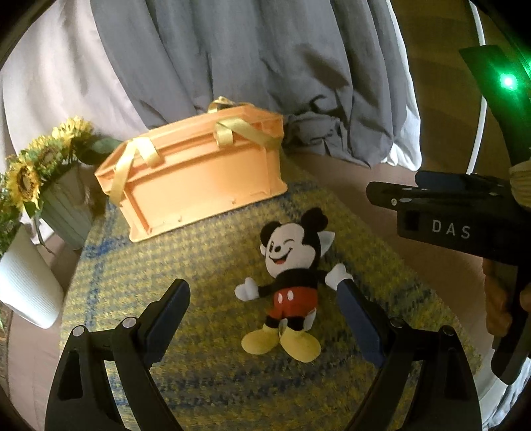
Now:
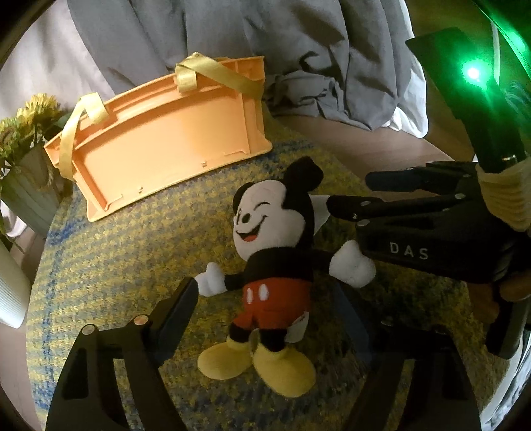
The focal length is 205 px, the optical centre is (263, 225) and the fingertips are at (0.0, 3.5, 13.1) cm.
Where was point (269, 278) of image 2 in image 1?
[293, 286]
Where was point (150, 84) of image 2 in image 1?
[194, 136]
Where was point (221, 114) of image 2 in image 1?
[248, 162]
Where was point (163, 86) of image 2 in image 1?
[204, 139]
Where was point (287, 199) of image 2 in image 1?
[305, 237]
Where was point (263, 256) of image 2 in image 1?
[289, 273]
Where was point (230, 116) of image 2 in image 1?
[255, 164]
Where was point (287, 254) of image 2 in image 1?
[304, 272]
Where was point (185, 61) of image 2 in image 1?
[222, 119]
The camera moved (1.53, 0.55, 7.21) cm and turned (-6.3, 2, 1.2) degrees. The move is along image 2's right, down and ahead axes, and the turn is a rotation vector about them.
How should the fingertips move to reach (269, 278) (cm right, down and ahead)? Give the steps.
In image 1: (293, 286)
Lens distortion: too large to triangulate
Depth ≈ 10.9 cm
Right of the camera = (x - centre x) × depth / focal length = (269 - 263) × 10.9 / 205 = 0.3 cm
Down from the camera = (y - centre y) × depth / focal length = (278 - 225) × 10.9 / 205 = 2.8 cm
Offset = (right, down, depth) - fingertips = (0.3, 2.8, 10.9) - (0.0, 3.5, 13.1) = (0.3, -0.7, -2.2) cm
Between the fingers? maybe
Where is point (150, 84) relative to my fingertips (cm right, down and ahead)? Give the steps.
In image 1: (194, 136)
Lens distortion: too large to triangulate
Depth ≈ 14.5 cm
Right of the camera ≈ -11.3 cm
Down from the camera ≈ -14.2 cm
Offset = (right, down, depth) - fingertips = (-11.3, -14.2, 14.5) - (0.0, 3.5, 13.1) = (-11.3, -17.7, 1.4) cm
Between the fingers? no
